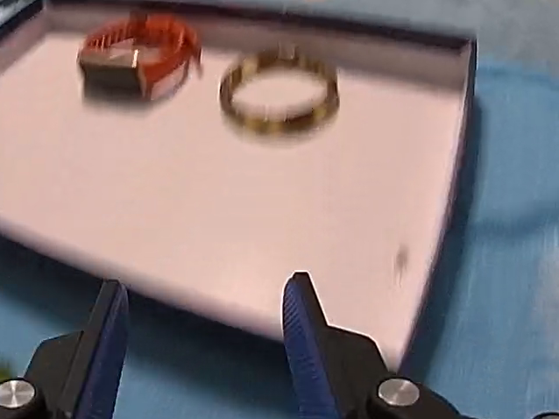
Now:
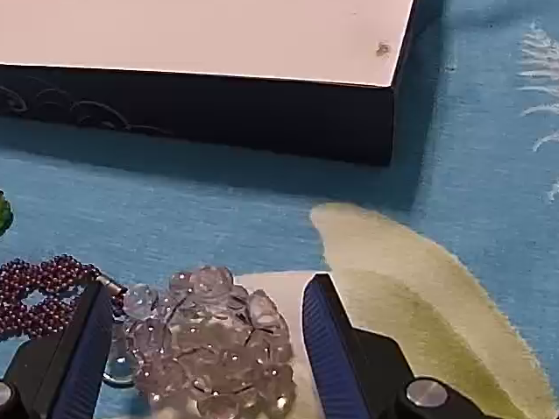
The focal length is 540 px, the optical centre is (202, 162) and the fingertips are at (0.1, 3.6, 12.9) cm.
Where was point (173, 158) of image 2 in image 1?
[180, 358]
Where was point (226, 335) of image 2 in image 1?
out of view
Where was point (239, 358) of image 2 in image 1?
out of view
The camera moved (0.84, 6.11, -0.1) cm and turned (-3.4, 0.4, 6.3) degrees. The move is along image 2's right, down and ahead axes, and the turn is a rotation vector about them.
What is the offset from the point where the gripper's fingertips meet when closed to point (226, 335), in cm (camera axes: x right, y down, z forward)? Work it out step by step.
Match in image 1: out of view, so can't triangulate
Estimated depth ≈ 12.6 cm
Right of the camera ≈ 0.6 cm
Down from the camera ≈ 4.2 cm
From the fingertips = (right, down, depth) - fingertips = (0.6, 4.2, 12.6) - (0.1, 3.6, 12.9) = (0.5, 0.6, -0.3) cm
If I closed now, would that point be between the fingertips? yes
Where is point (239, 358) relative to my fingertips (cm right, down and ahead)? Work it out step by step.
Match in image 1: out of view, so can't triangulate
Estimated depth ≈ 12.5 cm
Right of the camera ≈ 0.9 cm
Down from the camera ≈ 4.8 cm
From the fingertips = (right, down, depth) - fingertips = (0.9, 4.8, 12.5) - (0.1, 3.6, 12.9) = (0.8, 1.2, -0.4) cm
If I closed now, would that point be between the fingertips? yes
